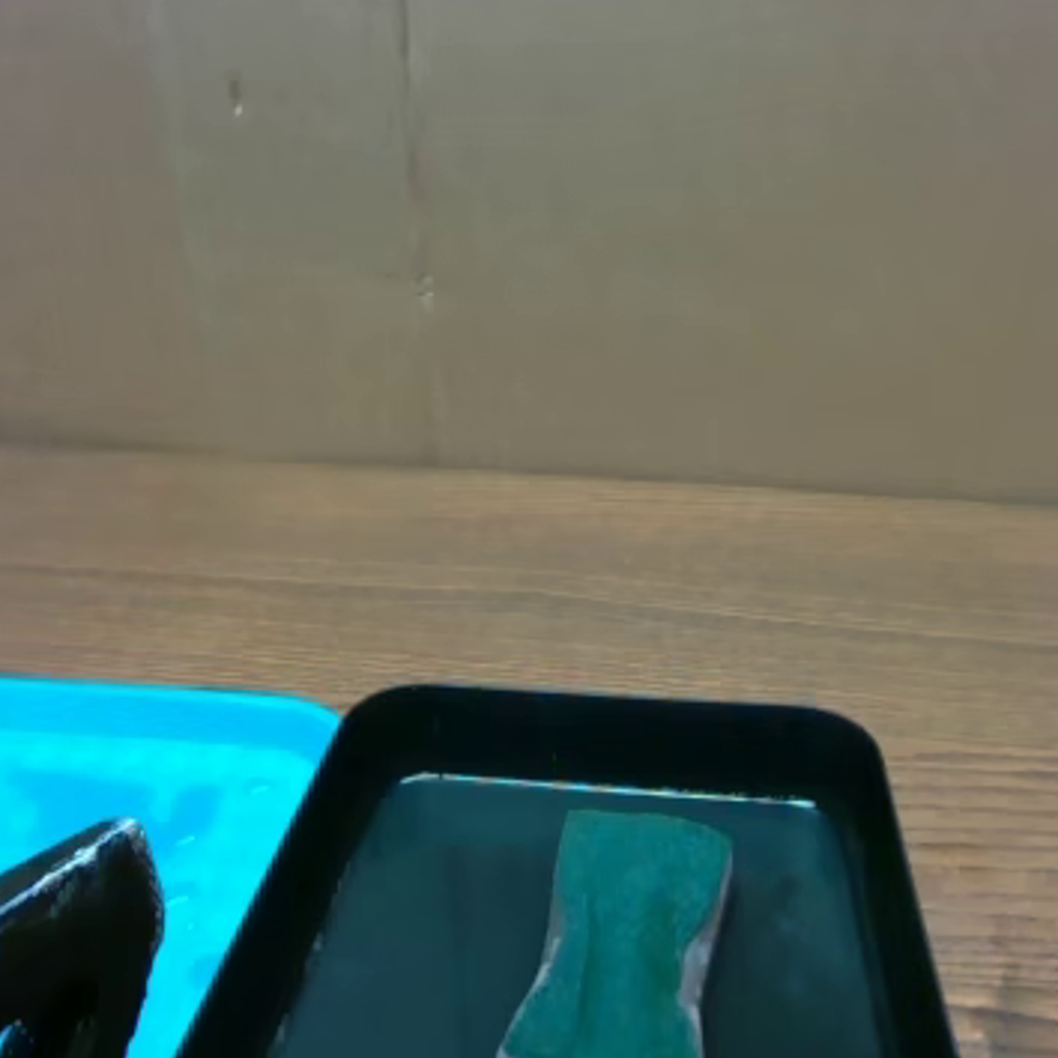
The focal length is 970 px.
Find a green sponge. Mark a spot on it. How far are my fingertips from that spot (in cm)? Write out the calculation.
Where the fingertips would meet: at (613, 875), depth ≈ 9.5 cm
Green sponge: at (641, 883), depth ≈ 28.8 cm
Forward = object depth - fingertip depth = 28.8 - 9.5 = 19.3 cm
Right of the fingertips ≈ 0.8 cm
Down from the fingertips ≈ 7.3 cm
Distance = √(forward² + right² + down²) = √(19.3² + 0.8² + 7.3²) = 20.6 cm
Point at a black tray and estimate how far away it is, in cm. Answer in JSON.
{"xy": [390, 945], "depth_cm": 29.9}
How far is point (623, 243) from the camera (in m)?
0.575
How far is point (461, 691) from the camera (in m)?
0.355
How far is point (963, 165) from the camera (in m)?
0.539
